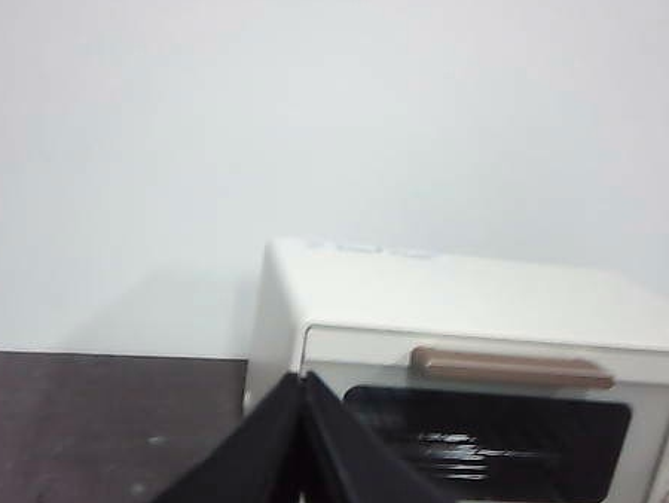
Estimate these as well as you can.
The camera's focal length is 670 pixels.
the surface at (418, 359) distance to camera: 45.0 cm.
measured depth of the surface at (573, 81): 80.8 cm.
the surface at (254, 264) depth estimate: 79.7 cm.
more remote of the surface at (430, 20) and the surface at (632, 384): The surface at (430, 20).
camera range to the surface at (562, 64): 79.9 cm.
